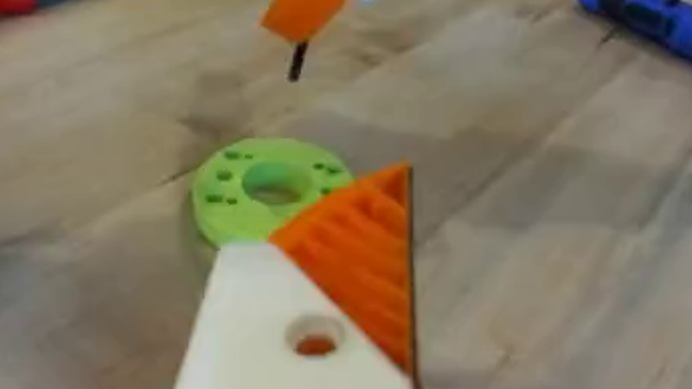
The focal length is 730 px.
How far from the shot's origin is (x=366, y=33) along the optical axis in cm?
59.5

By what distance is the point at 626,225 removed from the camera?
0.438 meters

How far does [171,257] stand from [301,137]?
0.129 m

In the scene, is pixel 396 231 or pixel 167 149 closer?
pixel 396 231

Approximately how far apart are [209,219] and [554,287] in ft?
0.614

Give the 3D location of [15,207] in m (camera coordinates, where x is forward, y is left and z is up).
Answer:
(0.403, 0.174, -0.006)

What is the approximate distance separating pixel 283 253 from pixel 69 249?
28.4 cm

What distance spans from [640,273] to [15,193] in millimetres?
349

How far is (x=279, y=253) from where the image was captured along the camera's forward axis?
130 mm

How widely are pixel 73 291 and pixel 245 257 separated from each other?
261 mm

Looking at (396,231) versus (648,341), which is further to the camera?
(648,341)

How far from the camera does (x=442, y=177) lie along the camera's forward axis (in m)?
0.457

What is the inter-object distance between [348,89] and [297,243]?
1.304 ft

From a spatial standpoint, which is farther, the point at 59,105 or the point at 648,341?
the point at 59,105

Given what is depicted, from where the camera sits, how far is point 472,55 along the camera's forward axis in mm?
584

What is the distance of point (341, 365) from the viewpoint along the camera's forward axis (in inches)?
4.17

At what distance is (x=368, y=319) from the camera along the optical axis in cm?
11.8

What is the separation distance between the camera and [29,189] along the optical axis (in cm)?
41.5

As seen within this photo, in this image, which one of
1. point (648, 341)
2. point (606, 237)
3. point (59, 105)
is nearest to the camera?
point (648, 341)

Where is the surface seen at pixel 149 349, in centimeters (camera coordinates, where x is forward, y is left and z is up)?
(34.2, 8.8, -6.9)

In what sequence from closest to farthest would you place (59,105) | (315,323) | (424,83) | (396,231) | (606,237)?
(315,323), (396,231), (606,237), (59,105), (424,83)

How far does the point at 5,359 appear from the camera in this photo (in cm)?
33.1

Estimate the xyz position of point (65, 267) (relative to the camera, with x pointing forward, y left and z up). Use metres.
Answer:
(0.374, 0.137, -0.035)
